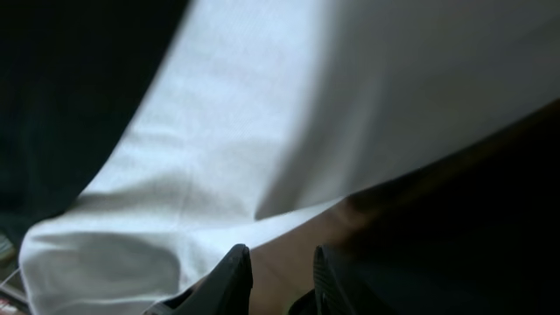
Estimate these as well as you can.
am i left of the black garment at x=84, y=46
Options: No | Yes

No

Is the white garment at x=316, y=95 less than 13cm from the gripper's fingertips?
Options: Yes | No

Yes

